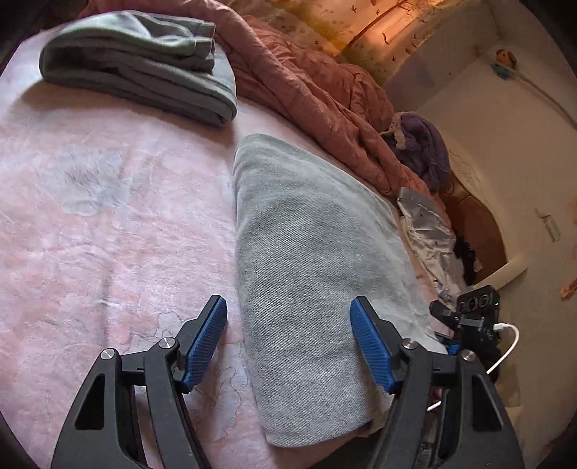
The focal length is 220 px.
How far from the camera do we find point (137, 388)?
70 millimetres

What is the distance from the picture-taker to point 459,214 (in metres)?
1.072

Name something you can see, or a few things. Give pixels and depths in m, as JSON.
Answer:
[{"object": "folded pants", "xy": [309, 274], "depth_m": 0.125}, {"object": "bed", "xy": [108, 224], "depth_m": 0.102}]

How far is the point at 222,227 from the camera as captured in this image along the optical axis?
164 mm

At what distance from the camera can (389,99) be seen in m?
1.312

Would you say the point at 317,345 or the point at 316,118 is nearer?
the point at 317,345

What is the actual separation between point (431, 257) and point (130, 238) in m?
0.646

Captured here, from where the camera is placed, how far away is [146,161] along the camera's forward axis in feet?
0.477

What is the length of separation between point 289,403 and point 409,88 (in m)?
1.956

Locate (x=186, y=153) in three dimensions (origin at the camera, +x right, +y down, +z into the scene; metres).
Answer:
(-0.095, -0.083, 0.182)

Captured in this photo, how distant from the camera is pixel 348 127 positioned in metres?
0.530

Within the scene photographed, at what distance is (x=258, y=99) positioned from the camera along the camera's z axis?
1.303 feet

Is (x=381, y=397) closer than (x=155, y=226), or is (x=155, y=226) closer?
(x=381, y=397)

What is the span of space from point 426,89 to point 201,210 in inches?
79.76

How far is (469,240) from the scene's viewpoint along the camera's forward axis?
1.002m

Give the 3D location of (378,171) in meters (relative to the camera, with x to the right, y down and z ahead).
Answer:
(0.274, -0.210, 0.604)

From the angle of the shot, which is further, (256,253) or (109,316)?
(256,253)

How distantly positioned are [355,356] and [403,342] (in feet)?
0.132
